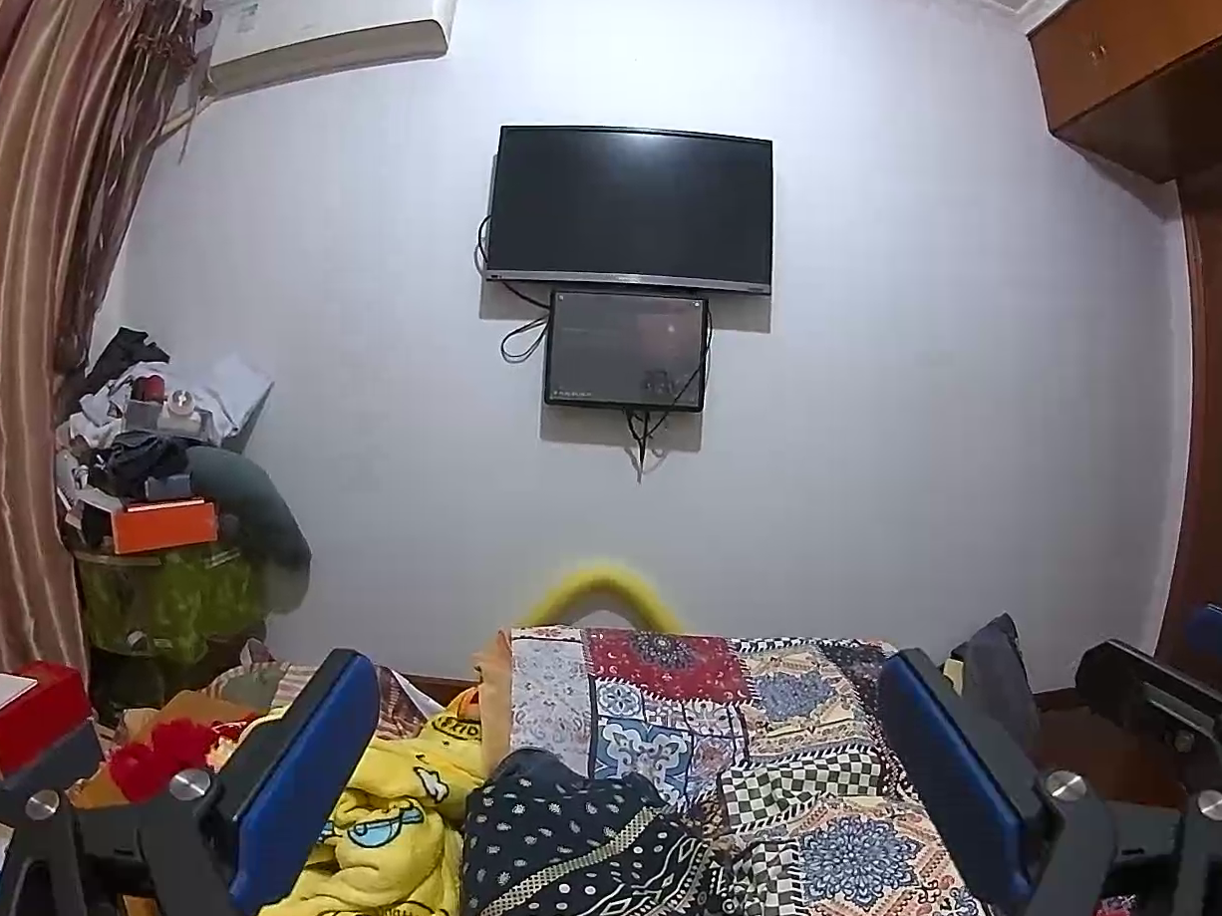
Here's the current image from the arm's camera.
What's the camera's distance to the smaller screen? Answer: approx. 149 cm
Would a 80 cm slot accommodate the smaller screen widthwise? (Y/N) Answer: Y
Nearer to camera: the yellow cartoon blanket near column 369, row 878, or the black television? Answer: the yellow cartoon blanket
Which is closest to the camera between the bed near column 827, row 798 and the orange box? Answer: the bed
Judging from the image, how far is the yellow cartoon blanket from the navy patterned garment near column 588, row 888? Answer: approx. 20 cm
